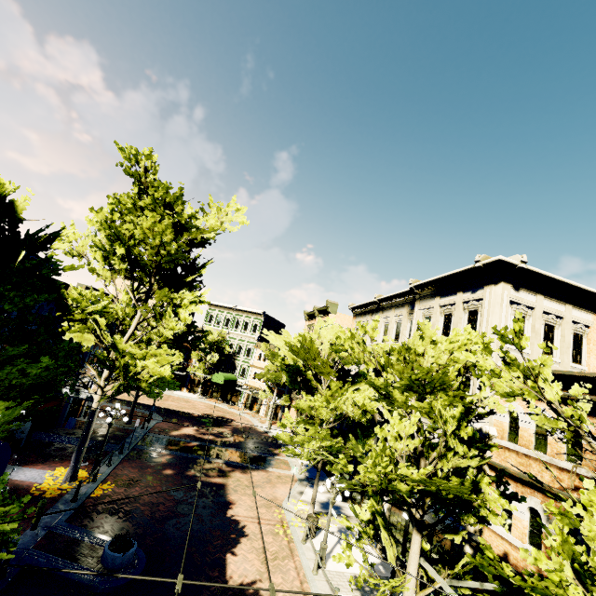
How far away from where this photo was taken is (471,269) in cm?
1352

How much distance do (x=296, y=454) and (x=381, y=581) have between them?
8.95 meters

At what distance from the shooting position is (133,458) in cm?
1906

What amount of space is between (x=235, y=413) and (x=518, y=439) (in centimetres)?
3417

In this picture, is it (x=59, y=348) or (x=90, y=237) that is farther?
(x=90, y=237)

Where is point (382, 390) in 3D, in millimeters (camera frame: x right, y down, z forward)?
(2426, 2667, 8578)

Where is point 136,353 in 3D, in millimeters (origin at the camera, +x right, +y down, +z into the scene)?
(-7819, 2682, 14422)

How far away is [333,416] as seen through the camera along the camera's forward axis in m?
15.6

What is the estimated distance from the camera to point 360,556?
46.8 feet

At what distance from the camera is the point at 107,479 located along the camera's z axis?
627 inches

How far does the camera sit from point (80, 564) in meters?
10.0

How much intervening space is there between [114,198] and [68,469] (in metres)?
13.3

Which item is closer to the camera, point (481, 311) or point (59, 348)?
point (59, 348)

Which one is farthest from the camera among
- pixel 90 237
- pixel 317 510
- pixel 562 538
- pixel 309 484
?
pixel 309 484

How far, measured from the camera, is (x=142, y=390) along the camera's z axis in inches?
615

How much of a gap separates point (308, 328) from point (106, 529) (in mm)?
31018

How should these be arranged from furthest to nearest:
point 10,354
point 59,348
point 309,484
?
point 309,484, point 59,348, point 10,354

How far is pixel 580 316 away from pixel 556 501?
8582 millimetres

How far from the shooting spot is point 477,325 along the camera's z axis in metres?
13.2

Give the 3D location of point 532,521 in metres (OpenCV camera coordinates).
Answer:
(7.45, 7.10, 9.48)

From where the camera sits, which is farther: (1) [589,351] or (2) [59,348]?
(1) [589,351]

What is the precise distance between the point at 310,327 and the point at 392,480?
32.0 m

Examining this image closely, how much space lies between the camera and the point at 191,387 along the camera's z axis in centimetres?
4509
